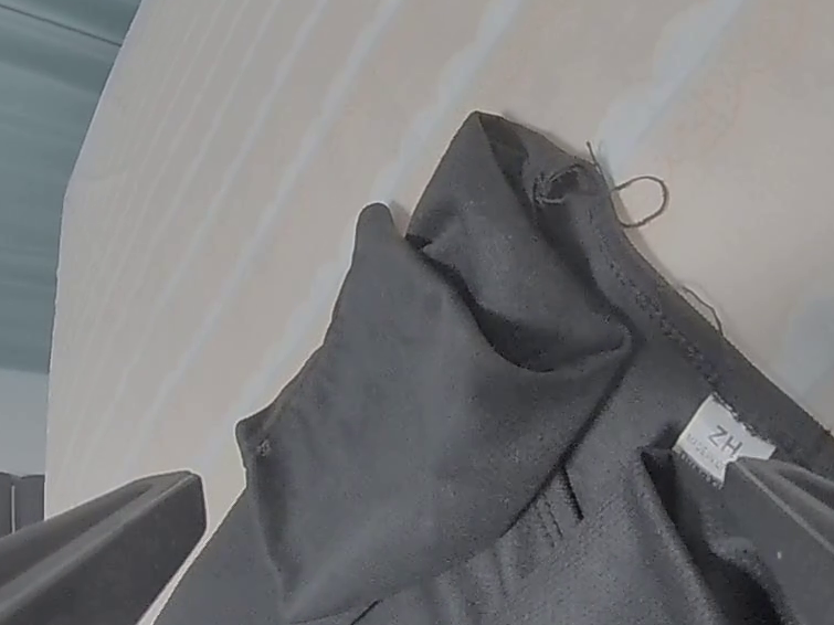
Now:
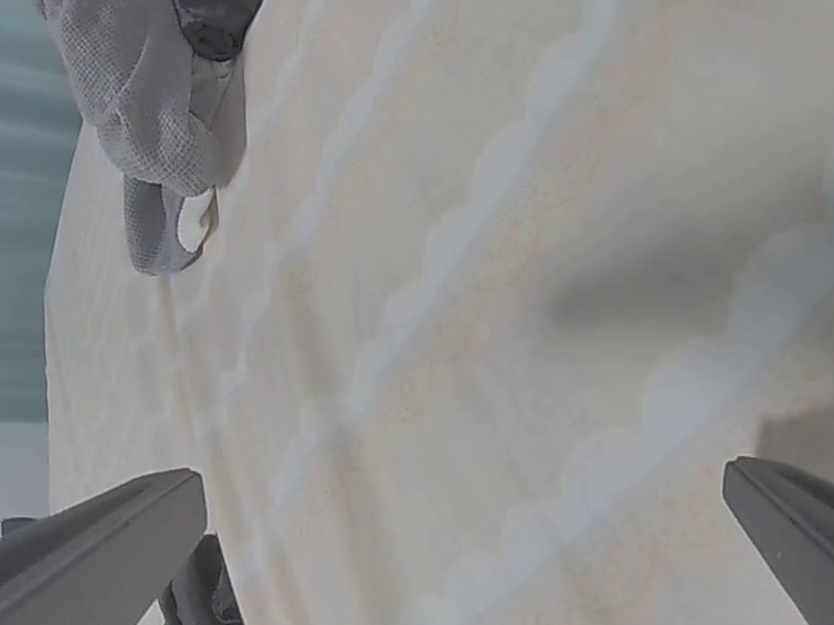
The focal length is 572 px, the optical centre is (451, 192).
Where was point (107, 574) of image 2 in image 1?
on the gripper
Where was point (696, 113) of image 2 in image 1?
out of view
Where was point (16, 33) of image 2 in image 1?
out of view
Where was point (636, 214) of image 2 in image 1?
out of view
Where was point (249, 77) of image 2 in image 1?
out of view
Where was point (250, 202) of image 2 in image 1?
out of view
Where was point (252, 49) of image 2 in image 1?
out of view
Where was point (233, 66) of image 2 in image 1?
out of view
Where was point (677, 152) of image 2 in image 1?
out of view
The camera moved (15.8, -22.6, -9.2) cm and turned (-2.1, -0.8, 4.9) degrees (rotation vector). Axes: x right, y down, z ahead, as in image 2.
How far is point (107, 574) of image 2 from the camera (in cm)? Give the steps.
Same point in image 1: it moves with the camera, so can't triangulate
Estimated depth ≈ 6.1 cm
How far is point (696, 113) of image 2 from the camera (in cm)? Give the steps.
Same point in image 1: out of view, so can't triangulate
Estimated depth ≈ 11.4 cm
